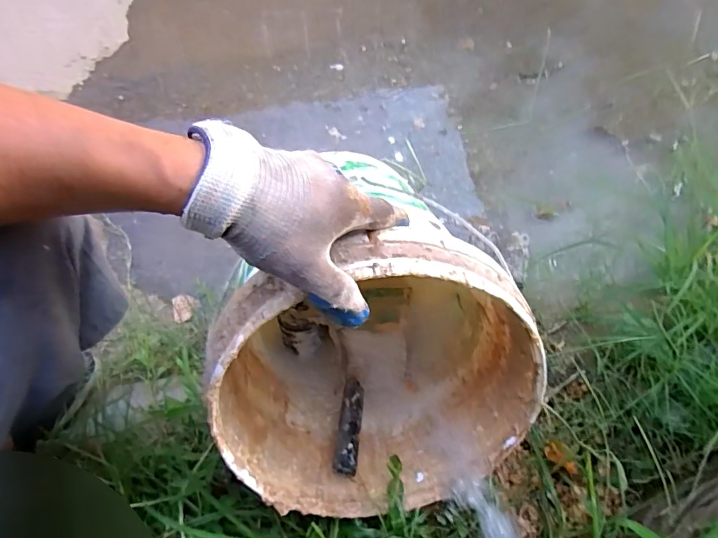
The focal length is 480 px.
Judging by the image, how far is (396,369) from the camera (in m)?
0.575

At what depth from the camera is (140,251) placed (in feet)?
2.673

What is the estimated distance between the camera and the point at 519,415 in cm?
46.4

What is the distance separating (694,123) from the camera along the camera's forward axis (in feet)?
2.952

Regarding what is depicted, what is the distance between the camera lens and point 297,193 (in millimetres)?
307

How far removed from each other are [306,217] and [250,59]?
0.854 m

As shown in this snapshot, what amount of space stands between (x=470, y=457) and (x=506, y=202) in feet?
1.666

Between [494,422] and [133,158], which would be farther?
[494,422]

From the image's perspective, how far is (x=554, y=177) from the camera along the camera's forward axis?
88.4cm

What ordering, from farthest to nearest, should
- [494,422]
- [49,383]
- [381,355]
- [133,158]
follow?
[381,355], [494,422], [49,383], [133,158]

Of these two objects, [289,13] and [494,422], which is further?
[289,13]

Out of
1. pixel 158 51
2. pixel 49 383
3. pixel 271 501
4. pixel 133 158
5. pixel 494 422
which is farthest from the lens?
pixel 158 51

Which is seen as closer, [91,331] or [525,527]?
[91,331]

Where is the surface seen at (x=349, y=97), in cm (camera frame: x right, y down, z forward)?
(-2.1, -34.9, 96.9)

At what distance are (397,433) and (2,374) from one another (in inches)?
15.55

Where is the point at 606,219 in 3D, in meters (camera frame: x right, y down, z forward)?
(0.425, -0.085, 0.840)

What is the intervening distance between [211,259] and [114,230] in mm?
190

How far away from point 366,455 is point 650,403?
0.330 meters

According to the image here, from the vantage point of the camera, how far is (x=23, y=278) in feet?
1.050

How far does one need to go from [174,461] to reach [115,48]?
918 mm

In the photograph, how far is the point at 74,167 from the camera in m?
0.259

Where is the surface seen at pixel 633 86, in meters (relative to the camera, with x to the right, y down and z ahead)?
(0.522, -0.348, 0.932)

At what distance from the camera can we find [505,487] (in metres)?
0.567
